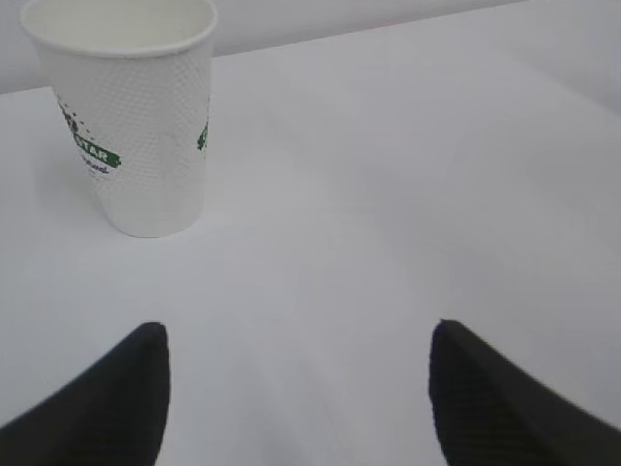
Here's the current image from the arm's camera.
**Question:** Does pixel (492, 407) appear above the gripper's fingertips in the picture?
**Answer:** No.

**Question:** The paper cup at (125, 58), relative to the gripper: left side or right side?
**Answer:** Left, as far as I can tell.

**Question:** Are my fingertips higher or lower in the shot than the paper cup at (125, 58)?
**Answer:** The fingertips are lower in the shot.

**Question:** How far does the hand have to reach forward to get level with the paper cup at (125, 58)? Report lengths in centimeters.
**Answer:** 11.4 centimeters along the approach axis.

